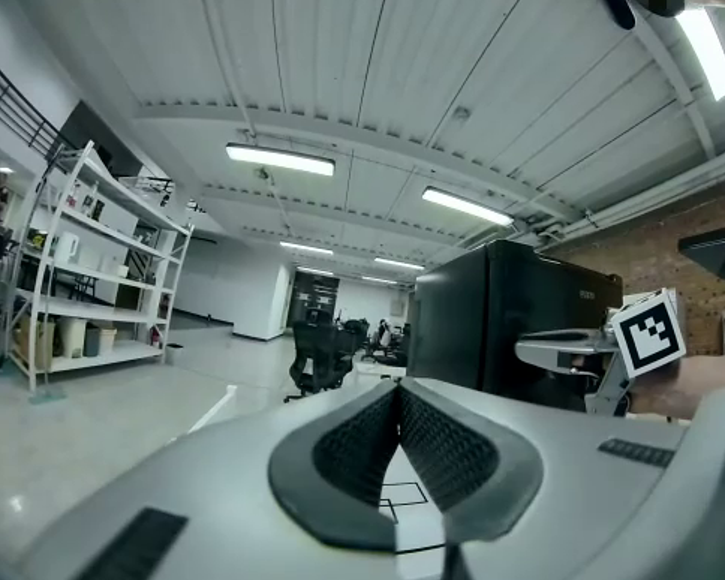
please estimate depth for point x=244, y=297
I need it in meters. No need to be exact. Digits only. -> 4.4
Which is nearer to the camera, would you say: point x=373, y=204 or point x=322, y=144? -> point x=322, y=144
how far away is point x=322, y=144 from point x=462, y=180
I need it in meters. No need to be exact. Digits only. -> 1.7
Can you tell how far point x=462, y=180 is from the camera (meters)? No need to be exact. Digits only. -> 2.3
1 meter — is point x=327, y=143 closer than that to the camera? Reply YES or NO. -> NO
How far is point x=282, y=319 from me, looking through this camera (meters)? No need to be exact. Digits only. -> 4.8
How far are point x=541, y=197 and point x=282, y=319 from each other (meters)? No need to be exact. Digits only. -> 5.1
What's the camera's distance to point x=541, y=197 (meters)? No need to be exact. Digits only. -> 2.1
